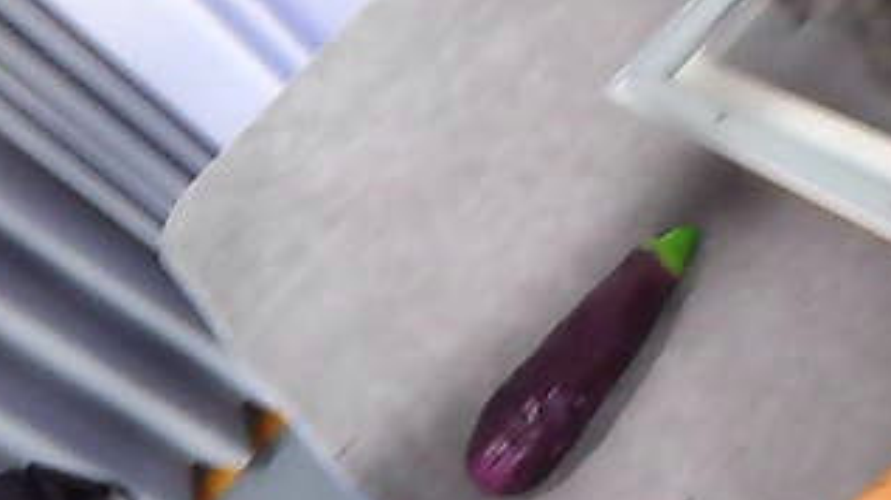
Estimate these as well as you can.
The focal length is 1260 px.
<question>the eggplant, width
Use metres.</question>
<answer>0.040 m</answer>
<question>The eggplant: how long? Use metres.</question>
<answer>0.172 m</answer>
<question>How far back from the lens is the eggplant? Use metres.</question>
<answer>0.600 m</answer>
